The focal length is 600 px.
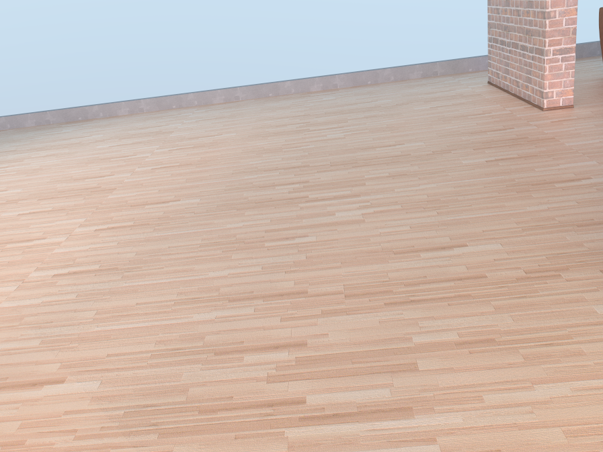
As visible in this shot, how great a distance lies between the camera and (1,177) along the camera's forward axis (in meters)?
4.34

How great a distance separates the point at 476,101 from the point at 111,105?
12.6ft

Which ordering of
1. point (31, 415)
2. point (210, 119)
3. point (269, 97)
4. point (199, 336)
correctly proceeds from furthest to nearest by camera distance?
point (269, 97) > point (210, 119) > point (199, 336) > point (31, 415)

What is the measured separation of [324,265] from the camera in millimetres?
2247

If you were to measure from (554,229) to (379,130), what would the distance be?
2.10m

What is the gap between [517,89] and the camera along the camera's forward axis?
4.70m

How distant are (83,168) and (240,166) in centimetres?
130

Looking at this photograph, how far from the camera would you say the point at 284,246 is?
247 cm

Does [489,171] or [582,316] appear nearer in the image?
[582,316]

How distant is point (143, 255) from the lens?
2.57 metres

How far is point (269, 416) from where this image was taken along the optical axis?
147 centimetres

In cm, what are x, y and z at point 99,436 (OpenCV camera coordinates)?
(-50, 52, 147)

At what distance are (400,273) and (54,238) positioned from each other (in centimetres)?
176

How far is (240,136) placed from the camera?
4.66 m

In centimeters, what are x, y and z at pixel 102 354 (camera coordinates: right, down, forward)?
(-62, 40, 184)

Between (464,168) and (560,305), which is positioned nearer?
(560,305)

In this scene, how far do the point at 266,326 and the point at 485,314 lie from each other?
0.67 m

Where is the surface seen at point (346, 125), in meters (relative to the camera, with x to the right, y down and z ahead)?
(0.34, -0.77, 4.54)

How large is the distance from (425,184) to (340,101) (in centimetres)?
277

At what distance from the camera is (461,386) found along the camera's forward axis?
1488 millimetres

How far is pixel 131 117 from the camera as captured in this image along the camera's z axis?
6208 mm

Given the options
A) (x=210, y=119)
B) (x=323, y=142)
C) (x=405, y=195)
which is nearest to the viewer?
(x=405, y=195)

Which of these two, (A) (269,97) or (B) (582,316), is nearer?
(B) (582,316)
